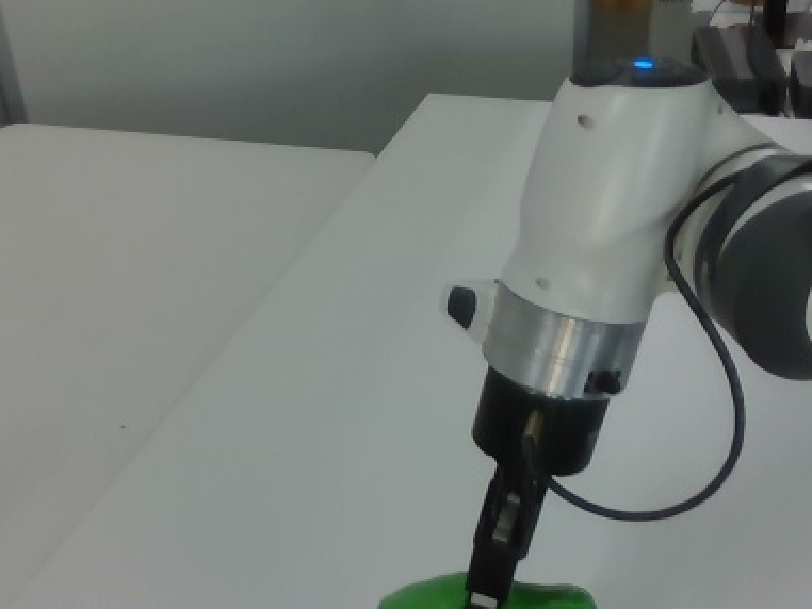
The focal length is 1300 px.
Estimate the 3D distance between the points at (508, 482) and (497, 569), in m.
0.05
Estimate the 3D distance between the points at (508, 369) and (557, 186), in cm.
10.7
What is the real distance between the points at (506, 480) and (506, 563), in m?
0.05
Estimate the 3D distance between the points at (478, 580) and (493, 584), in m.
0.009
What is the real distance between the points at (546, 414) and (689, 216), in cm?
13.4
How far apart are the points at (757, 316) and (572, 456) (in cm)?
14.5
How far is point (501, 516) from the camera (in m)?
0.76
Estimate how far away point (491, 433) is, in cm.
75.9
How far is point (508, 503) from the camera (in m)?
0.76
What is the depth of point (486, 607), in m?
0.81
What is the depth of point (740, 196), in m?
0.68
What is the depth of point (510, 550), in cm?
74.5
